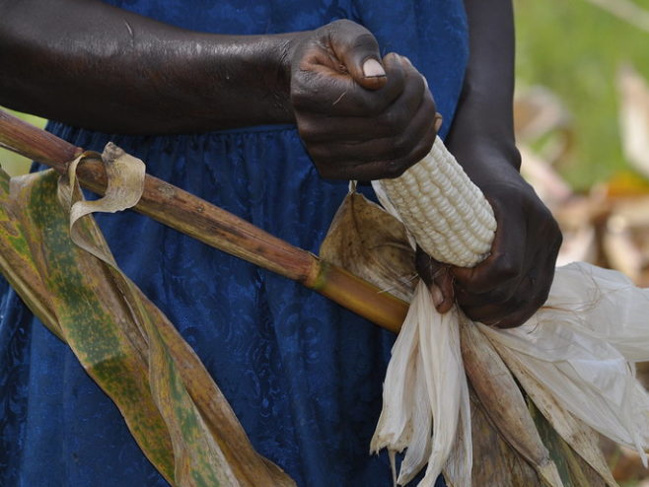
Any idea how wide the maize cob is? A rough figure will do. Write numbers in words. Five centimetres
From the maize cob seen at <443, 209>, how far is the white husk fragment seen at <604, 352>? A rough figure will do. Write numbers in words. Nineteen centimetres
